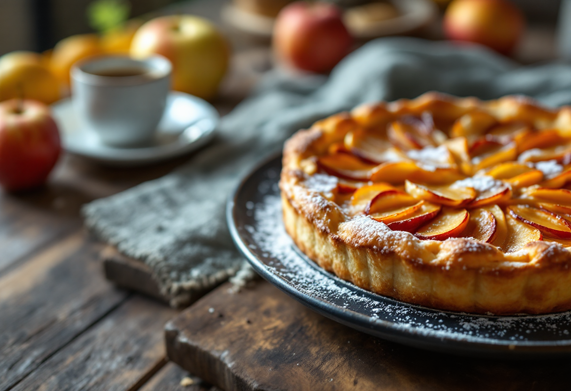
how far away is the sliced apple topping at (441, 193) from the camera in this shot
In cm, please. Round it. 52 cm
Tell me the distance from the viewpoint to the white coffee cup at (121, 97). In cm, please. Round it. 65 cm
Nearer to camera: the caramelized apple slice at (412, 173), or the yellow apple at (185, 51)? The caramelized apple slice
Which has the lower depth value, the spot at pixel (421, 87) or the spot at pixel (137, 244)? The spot at pixel (137, 244)
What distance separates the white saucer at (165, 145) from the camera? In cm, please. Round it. 69 cm
